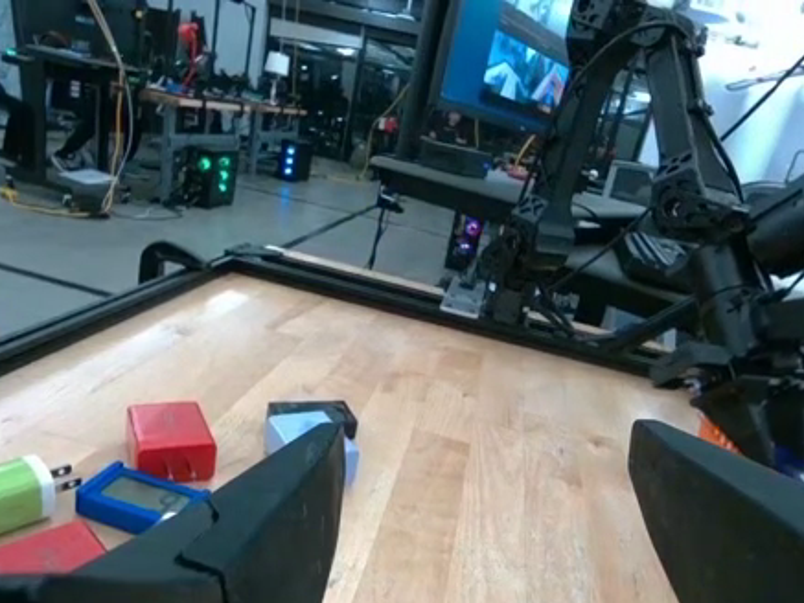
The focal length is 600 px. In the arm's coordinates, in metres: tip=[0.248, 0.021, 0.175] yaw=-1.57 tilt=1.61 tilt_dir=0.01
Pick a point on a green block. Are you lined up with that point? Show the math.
Green block: at (10, 495)
Going straight down, the gripper lands: below the picture
Error right in the picture ≈ -0.192 m
Error up in the picture ≈ 0.158 m
Picture right, in the arm's axes = (cos(yaw), sin(yaw)) = (cos(-1.57), sin(-1.57)) = (0.001, -1.000)
Picture up, in the arm's axes = (-sin(yaw), cos(yaw)) = (1.000, 0.001)
Move = error right × picture right + error up × picture up = -0.192 × (0.001, -1.000) + 0.158 × (1.000, 0.001) = (0.158, 0.192) m
Goal = tip + move = (0.248, 0.021) + (0.158, 0.192) = (0.406, 0.213) m
Length of the move = √(0.158² + 0.192²) = 0.249 m
Lined up (within 0.02 m)? 0.249 ≥ 0.02, so no
